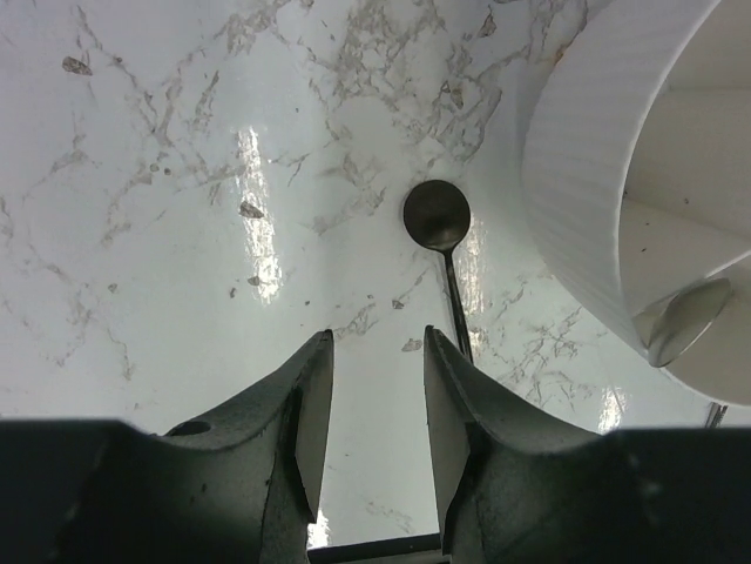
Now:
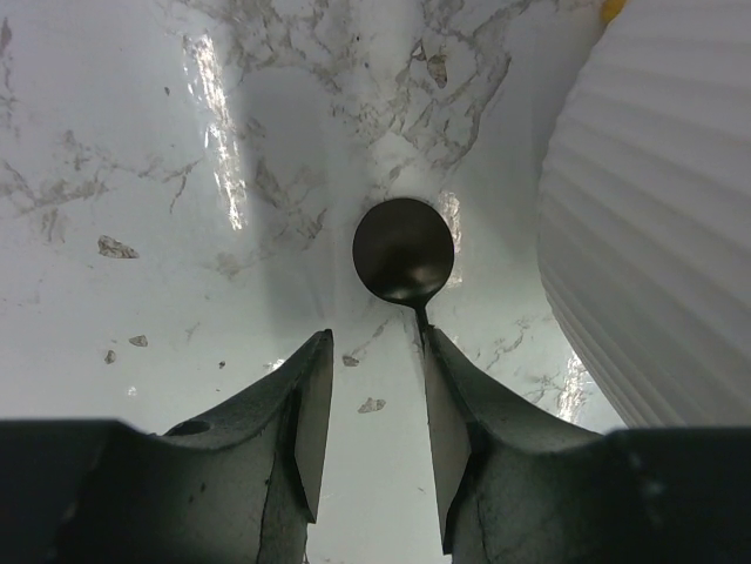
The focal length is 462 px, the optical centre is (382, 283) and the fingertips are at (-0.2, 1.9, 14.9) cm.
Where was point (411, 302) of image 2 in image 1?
[442, 251]
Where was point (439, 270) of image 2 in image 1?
[461, 231]
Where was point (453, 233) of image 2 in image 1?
[470, 204]
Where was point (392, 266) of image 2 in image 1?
[429, 227]
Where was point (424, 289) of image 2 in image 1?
[451, 244]
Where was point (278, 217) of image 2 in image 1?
[355, 192]
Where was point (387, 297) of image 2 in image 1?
[426, 248]
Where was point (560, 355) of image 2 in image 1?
[553, 308]
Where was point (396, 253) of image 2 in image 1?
[431, 218]
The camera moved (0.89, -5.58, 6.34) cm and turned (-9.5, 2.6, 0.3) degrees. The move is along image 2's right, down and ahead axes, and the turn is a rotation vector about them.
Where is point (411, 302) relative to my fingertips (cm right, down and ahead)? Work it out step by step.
Same point in image 1: (442, 251)
Lens distortion: small
Without the rotation = (442, 251) rotated by (9.5, -2.6, -0.3) degrees = (422, 172)
Shift in y = 172 − 302 = -130 px
Pixels from centre = 172 − 283 = -111 px
Depth = (focal length × move down − pixels from centre × move ahead) ÷ shift = (462 × (-5.58) − (-111) × 6.34) ÷ (-130) = (-2577.96 − (-703.74)) ÷ (-130) = -1874.22 ÷ (-130) = 14.4 cm
Right of the camera = (x − centre x) × depth ÷ focal length = (411 − 382) × 14.4 ÷ 462 = 0.9 cm
Down from the camera = (y − centre y) × depth ÷ focal length = (302 − 283) × 14.4 ÷ 462 = 0.6 cm
Offset = (right, down, depth) − fingertips = (0.9, 0.6, 14.4) − (-0.2, 1.9, 14.9) = (1.1, -1.3, -0.5) cm
Would closing now pinch that exact spot? maybe
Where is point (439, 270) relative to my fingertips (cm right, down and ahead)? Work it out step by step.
Same point in image 1: (461, 231)
Lens distortion: small
Without the rotation = (461, 231) rotated by (9.5, -2.6, -0.3) degrees = (441, 151)
Shift in y = 151 − 270 = -119 px
Pixels from centre = 151 − 283 = -132 px
Depth = (focal length × move down − pixels from centre × move ahead) ÷ shift = (462 × (-5.58) − (-132) × 6.34) ÷ (-119) = (-2577.96 − (-836.88)) ÷ (-119) = -1741.08 ÷ (-119) = 14.6 cm
Right of the camera = (x − centre x) × depth ÷ focal length = (439 − 382) × 14.6 ÷ 462 = 1.8 cm
Down from the camera = (y − centre y) × depth ÷ focal length = (270 − 283) × 14.6 ÷ 462 = -0.4 cm
Offset = (right, down, depth) − fingertips = (1.8, -0.4, 14.6) − (-0.2, 1.9, 14.9) = (2.0, -2.3, -0.3) cm
Would closing now pinch that exact spot? no
